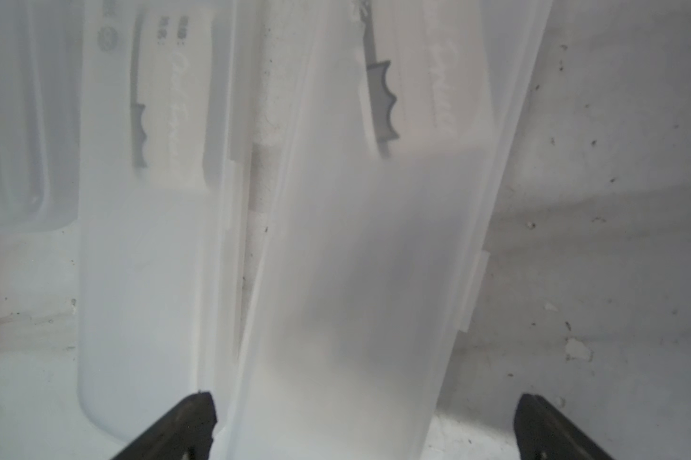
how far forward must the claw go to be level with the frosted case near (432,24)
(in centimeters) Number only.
6.6
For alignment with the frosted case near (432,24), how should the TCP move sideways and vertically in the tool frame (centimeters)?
2.1 to the right; 9.8 up
